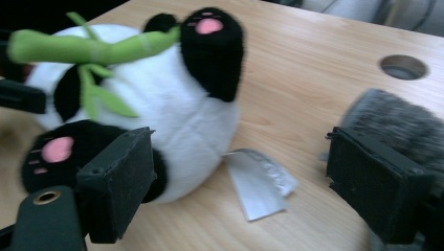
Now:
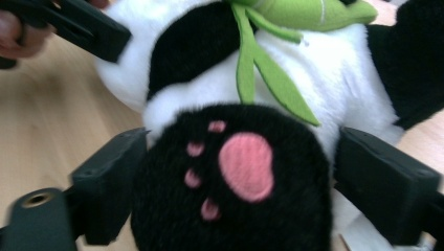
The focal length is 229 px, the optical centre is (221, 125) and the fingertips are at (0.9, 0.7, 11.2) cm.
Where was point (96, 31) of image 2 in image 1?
[25, 96]
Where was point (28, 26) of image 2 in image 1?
out of view
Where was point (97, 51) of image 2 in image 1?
[31, 109]
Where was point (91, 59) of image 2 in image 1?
[30, 114]
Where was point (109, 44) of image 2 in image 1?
[35, 103]
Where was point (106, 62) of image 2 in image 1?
[40, 114]
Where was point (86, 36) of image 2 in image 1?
[16, 102]
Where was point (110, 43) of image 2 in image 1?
[35, 102]
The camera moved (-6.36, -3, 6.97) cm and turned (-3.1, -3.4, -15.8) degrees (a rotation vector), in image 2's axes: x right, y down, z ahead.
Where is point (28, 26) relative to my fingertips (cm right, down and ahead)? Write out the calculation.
Match in image 1: out of view, so can't triangulate
Depth ≈ 14.3 cm
Right of the camera = (x − centre x) × depth ÷ focal length = (28 − 221) × 14.3 ÷ 229 = -12.1 cm
Down from the camera = (y − centre y) × depth ÷ focal length = (26 − 125) × 14.3 ÷ 229 = -6.2 cm
From the fingertips = (right, down, depth) − fingertips = (-12.1, -6.2, 14.3) − (0.9, 0.7, 11.2) = (-13.0, -6.9, 3.1) cm
Would the fingertips close on that exact spot? no
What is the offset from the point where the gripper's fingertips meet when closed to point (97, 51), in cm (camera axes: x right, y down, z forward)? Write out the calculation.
Match in image 1: (31, 109)
Lens distortion: too large to triangulate
Depth ≈ 13.2 cm
Right of the camera = (x − centre x) × depth ÷ focal length = (97 − 221) × 13.2 ÷ 229 = -7.1 cm
Down from the camera = (y − centre y) × depth ÷ focal length = (51 − 125) × 13.2 ÷ 229 = -4.3 cm
From the fingertips = (right, down, depth) − fingertips = (-7.1, -4.3, 13.2) − (0.9, 0.7, 11.2) = (-8.0, -5.0, 2.0) cm
Would the fingertips close on that exact spot? no
